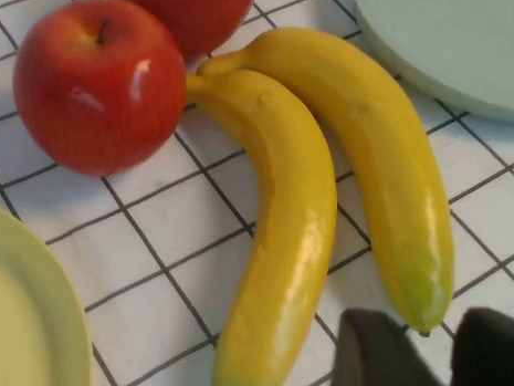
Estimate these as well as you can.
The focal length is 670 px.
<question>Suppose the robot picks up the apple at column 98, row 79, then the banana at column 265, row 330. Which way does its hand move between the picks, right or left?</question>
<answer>right</answer>
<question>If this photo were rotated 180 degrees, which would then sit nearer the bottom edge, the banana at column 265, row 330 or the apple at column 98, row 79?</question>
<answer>the apple</answer>
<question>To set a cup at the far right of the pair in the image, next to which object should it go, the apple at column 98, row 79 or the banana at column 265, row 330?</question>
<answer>the banana</answer>
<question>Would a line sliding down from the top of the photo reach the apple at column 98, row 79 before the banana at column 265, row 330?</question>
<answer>yes</answer>
